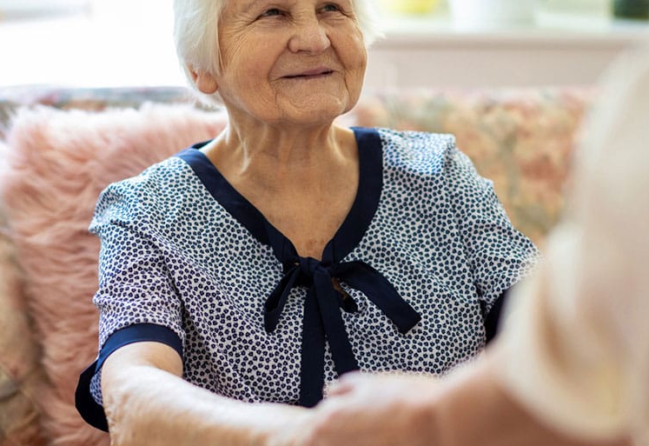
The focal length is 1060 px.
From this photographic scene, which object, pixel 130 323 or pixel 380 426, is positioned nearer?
pixel 380 426

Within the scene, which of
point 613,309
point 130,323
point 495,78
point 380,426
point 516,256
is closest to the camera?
point 613,309

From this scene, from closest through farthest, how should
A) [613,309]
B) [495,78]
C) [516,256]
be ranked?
[613,309] < [516,256] < [495,78]

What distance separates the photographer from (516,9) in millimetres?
3029

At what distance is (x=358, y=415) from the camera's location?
0.80 metres

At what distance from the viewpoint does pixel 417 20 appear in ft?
10.3

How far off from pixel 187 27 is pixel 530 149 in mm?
716

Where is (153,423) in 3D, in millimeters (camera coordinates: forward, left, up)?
(1056, 168, -197)

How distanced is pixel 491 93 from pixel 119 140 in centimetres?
73

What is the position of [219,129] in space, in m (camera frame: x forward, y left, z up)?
(1.73, 0.17, 0.15)

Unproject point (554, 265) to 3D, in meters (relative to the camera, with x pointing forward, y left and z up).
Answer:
(0.68, -0.15, -0.03)

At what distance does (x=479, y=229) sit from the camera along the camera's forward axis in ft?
5.05

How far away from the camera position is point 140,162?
1674 mm

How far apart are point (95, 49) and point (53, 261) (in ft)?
4.17

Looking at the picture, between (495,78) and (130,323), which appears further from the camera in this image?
(495,78)

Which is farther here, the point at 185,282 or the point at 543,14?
the point at 543,14

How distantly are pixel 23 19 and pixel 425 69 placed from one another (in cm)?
105

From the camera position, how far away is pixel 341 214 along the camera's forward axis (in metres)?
1.53

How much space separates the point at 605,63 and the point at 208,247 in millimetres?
1987

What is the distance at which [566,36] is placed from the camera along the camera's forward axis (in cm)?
299

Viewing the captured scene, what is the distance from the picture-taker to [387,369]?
144 cm

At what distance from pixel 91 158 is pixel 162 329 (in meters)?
0.47

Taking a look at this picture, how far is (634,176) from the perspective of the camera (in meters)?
0.63
